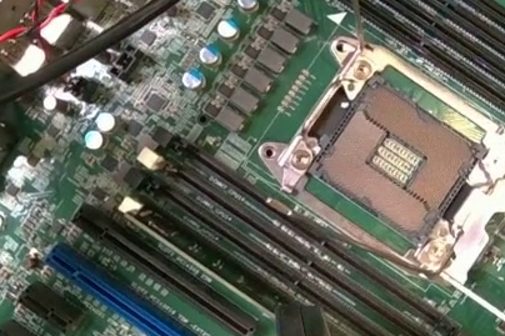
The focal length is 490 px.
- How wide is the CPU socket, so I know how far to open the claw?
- approx. 8.6 centimeters
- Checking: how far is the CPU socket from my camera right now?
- approx. 21.4 centimeters
